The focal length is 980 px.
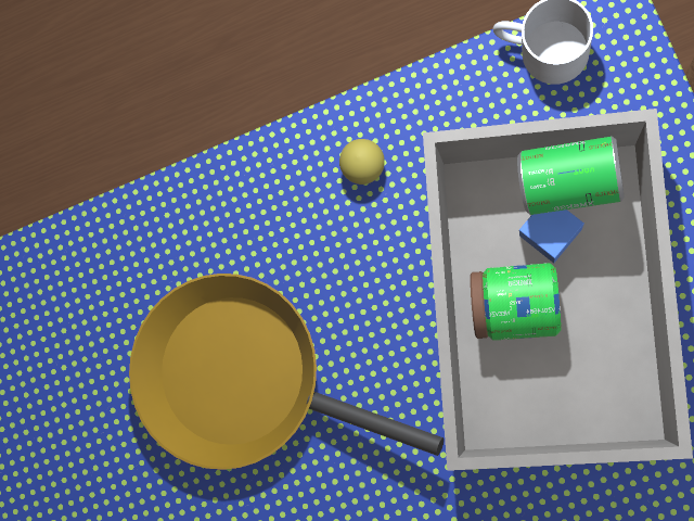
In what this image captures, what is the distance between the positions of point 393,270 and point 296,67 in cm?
95.1

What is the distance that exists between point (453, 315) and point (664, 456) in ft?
0.96

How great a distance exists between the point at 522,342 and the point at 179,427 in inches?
17.47

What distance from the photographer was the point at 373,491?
47.49 inches

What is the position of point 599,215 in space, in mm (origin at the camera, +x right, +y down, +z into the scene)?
(307, -55, 1191)

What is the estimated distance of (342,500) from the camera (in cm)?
121.2

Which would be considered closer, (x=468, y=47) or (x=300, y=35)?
(x=468, y=47)

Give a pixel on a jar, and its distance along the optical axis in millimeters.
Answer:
[515, 302], 1113 millimeters

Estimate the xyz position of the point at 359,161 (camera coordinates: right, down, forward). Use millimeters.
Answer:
(15, -121, 1199)

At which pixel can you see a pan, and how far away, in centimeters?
[235,376], 125.1 centimeters

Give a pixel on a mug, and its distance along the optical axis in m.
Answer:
[552,39], 1.225 m

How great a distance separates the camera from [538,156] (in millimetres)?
1094

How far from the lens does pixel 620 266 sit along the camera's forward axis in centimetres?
117.9

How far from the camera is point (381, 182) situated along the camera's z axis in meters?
1.25

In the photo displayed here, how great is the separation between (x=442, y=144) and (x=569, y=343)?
0.29 metres

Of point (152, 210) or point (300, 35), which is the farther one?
point (300, 35)

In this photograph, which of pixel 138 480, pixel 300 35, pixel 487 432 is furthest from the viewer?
pixel 300 35

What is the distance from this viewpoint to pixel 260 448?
1.21 m

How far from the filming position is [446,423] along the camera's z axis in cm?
108.1

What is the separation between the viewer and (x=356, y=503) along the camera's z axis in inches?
47.58

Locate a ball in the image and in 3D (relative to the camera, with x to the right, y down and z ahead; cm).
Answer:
[361,161], at (1.8, -12.1, 119.9)
